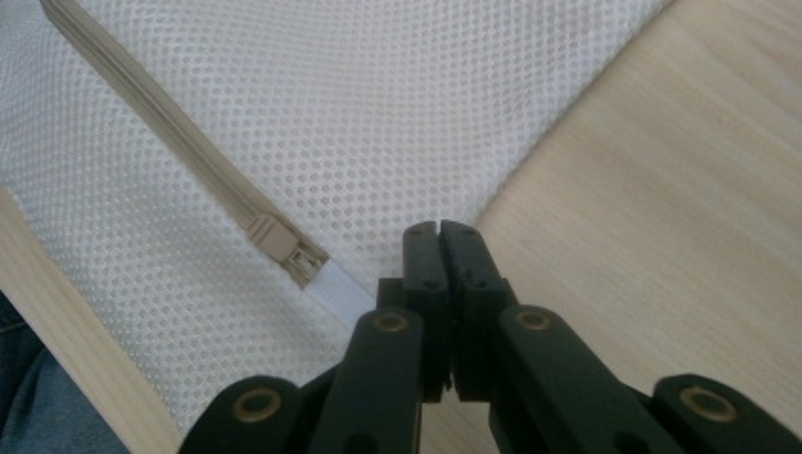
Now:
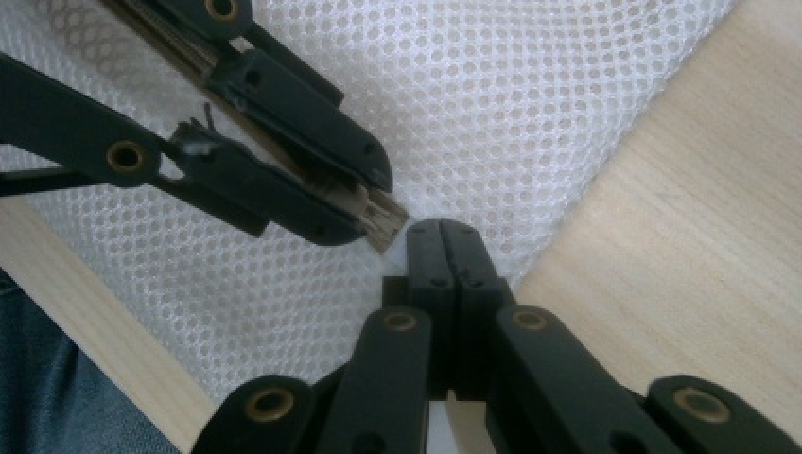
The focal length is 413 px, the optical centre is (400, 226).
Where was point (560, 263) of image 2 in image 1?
hidden
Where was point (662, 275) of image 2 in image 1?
[538, 299]
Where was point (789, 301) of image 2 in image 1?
[634, 319]
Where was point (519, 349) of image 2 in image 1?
on the gripper
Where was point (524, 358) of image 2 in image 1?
on the gripper
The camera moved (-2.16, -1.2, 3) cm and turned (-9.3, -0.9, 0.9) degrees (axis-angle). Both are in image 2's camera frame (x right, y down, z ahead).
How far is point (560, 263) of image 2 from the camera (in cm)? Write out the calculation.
Match in image 1: hidden, so can't triangulate
Depth by eye ≈ 11.3 cm
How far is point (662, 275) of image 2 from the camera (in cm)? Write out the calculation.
Match in image 1: (538, 299)
Lens distortion: small
With the camera's turn undone = (538, 299) rotated by (9.3, 0.9, -0.9) degrees = (544, 229)
Disparity in x = 544 - 662 = -118 px
Pixels from centre = 544 - 400 = 144 px
Depth = (focal length × move right - pixels from centre × move ahead) / disparity = (413 × (-2.16) - 144 × 3) / (-118) = (-892.08 - 432) / (-118) = -1324.08 / (-118) = 11.2 cm
